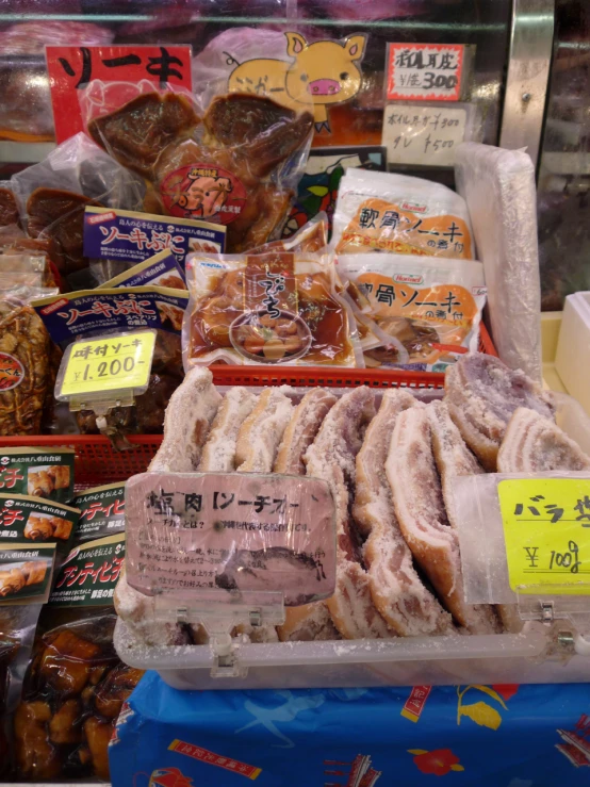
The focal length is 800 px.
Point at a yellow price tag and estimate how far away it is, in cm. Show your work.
Position in the image: (109, 363)
Edges: (62, 381), (154, 345)
Span in the image = sqrt((154 - 62)^2 + (381 - 345)^2) = 99 px
True span ≈ 10.4 cm
Distance = focal length * true span / span in the image = 800 * 10.4 / 99 = 84.0 cm
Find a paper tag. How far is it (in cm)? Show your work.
Position in the image: (230, 535)
Edges: (128, 528), (334, 543)
Span in the image = sqrt((334 - 128)^2 + (543 - 528)^2) = 207 px
True span ≈ 14.6 cm
Distance = focal length * true span / span in the image = 800 * 14.6 / 207 = 56.4 cm
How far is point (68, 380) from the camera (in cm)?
83.4
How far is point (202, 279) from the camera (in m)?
1.00
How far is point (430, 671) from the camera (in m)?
0.60
